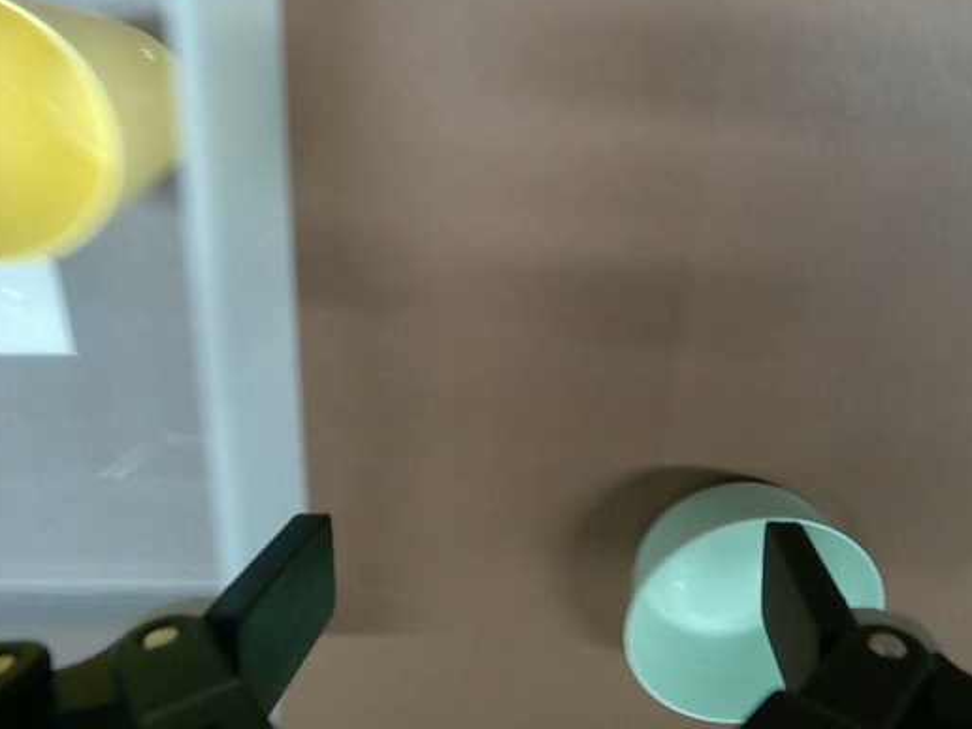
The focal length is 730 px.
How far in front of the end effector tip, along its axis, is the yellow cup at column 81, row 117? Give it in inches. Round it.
Estimated 5 inches.
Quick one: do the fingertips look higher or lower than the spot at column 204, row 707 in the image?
In the image, the fingertips appear higher than the spot at column 204, row 707.
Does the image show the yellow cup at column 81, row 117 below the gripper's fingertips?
No.
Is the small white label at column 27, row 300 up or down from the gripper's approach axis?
The gripper should go up.
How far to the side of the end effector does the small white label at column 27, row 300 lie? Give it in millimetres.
My estimate is 223 millimetres left.
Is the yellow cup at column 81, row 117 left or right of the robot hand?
Left, judging by the image.
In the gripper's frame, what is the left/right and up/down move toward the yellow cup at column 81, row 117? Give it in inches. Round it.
Move the gripper 7 inches left and 5 inches up.
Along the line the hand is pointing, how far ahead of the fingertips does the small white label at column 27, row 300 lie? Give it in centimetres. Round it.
Approx. 14 centimetres.
